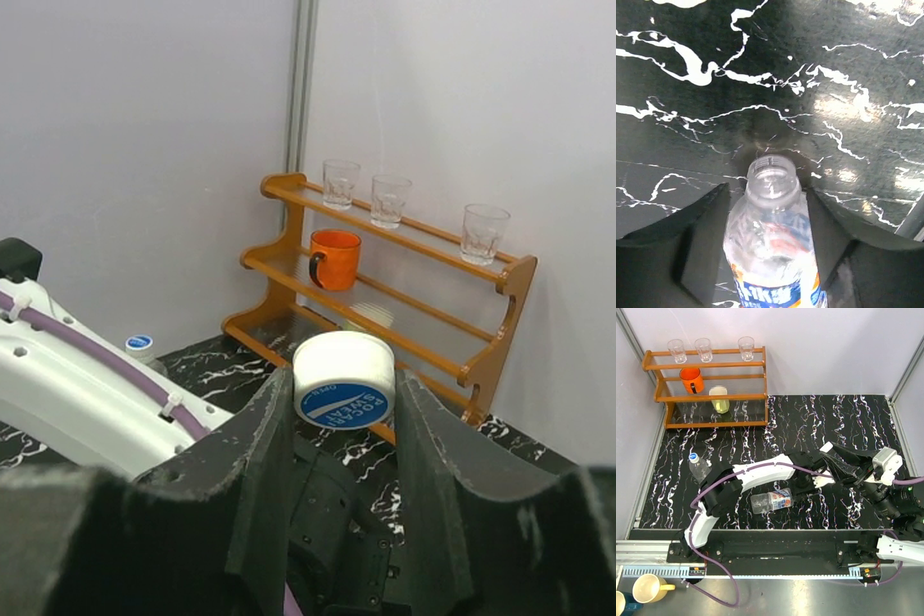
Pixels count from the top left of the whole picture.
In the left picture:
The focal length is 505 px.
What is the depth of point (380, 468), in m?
0.739
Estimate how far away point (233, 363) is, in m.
0.918
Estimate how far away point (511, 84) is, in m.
0.693
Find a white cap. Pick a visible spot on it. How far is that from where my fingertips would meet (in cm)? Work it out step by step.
Where the fingertips would meet: at (346, 378), depth ≈ 14.9 cm
White cap: at (344, 364), depth ≈ 13.0 cm
Ahead = object depth - fingertip depth = 13.0 - 14.9 = -1.9 cm
Right of the fingertips ≈ 0.0 cm
Down from the fingertips ≈ -0.6 cm
Total distance = sqrt(ahead^2 + right^2 + down^2) = sqrt((-1.9)^2 + 0.0^2 + (-0.6)^2) = 2.0 cm
